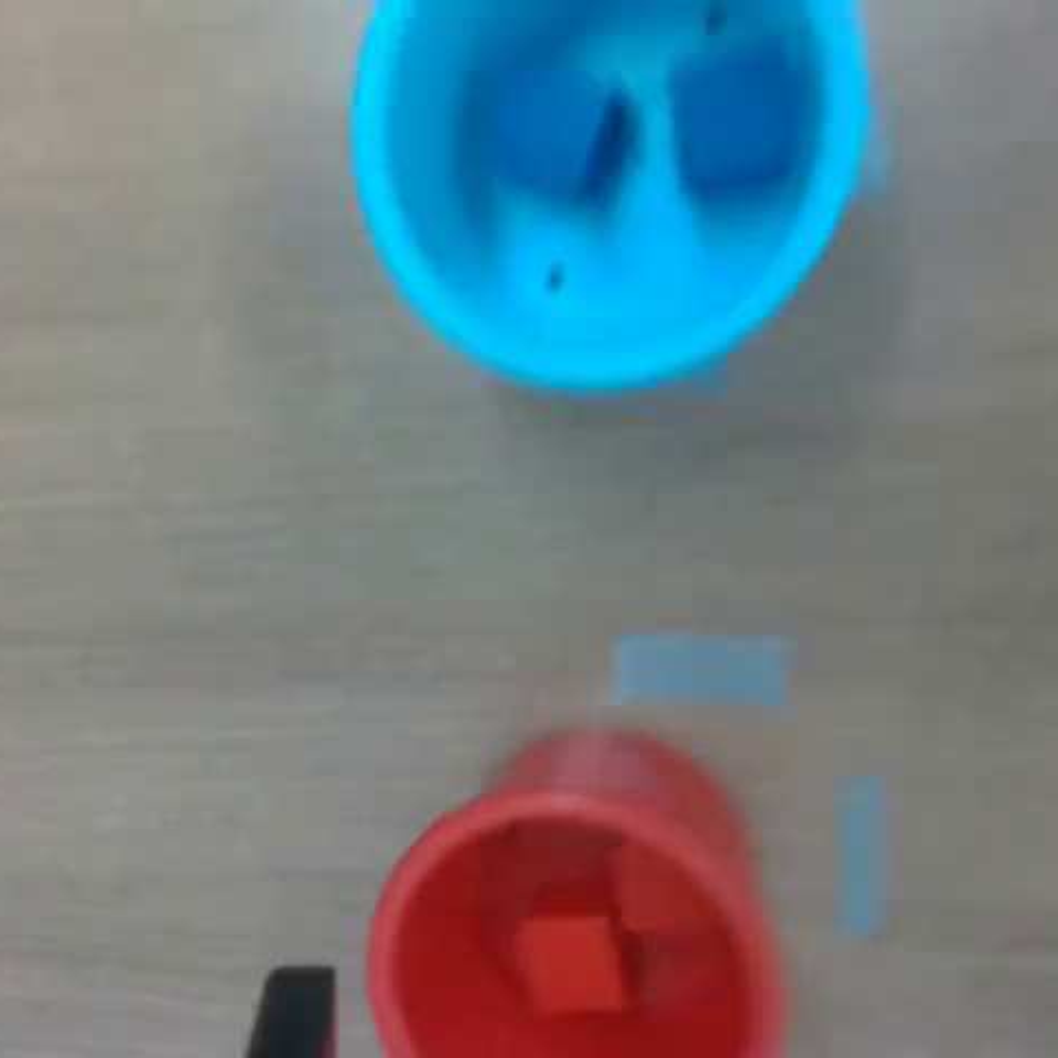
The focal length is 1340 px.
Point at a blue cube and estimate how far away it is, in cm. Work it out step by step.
Pixel: (556, 122)
Endpoints: (487, 119), (623, 148)
Size in the image = √((623 - 487)² + (148 - 119)²) = 139 px
Actual size ≈ 3.4 cm
Distance = focal length × actual size / size in the image = 1340 × 3.4 / 139 = 32.8 cm
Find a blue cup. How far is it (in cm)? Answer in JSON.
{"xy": [629, 292], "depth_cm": 33.5}
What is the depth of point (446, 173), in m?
0.311
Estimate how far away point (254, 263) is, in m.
0.366
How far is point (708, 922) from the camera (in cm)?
36.2
